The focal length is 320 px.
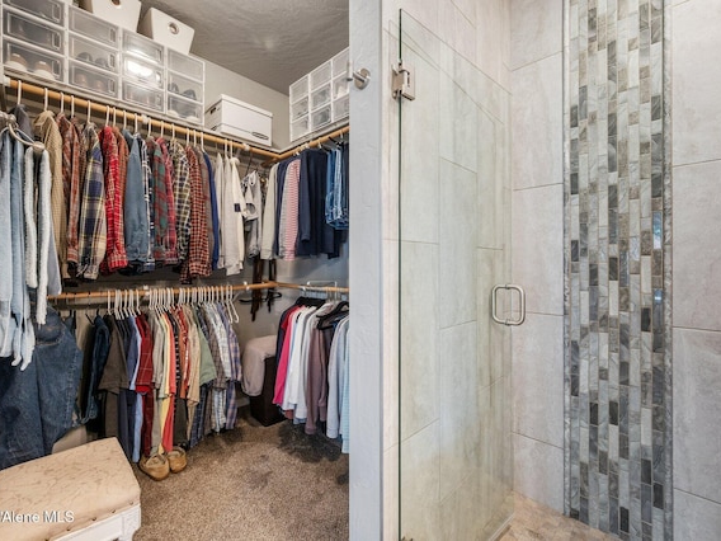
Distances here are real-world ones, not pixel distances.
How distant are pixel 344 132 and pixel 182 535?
82.5 inches

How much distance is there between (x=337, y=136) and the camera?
1919 mm

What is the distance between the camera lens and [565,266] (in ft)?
4.60

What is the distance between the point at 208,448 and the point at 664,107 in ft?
8.98

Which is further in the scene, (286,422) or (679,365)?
(286,422)

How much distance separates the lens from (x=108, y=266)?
1.56m

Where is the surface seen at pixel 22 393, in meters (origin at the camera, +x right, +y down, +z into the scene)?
(-1.31, 0.48, 1.21)

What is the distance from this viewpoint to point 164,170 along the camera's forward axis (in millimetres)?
1749

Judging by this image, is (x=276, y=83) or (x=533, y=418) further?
(x=276, y=83)

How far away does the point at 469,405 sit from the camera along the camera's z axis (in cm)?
120

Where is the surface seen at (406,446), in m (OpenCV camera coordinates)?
(0.14, 0.52, 0.96)

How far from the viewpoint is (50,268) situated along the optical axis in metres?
1.02

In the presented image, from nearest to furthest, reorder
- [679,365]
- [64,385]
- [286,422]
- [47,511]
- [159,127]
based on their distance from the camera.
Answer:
[47,511], [679,365], [64,385], [159,127], [286,422]

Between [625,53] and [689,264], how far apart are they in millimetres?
808

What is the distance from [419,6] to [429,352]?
1.09 meters

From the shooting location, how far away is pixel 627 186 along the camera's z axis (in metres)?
1.24

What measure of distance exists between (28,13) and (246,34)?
108cm

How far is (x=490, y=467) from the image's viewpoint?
1.35 metres

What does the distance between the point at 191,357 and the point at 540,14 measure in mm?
2432

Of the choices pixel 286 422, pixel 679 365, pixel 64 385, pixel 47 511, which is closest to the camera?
pixel 47 511

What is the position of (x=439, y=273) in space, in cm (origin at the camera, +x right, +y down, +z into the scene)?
(25, 1, 105)

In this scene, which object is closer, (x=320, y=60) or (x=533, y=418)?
(x=533, y=418)

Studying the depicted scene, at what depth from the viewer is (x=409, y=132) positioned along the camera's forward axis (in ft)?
3.14
